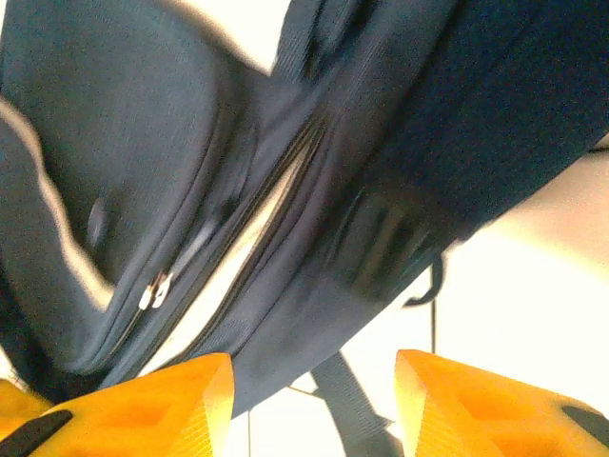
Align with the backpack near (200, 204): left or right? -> left
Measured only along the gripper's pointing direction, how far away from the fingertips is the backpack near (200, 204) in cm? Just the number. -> 10.3
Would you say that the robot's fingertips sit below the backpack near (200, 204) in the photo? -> yes
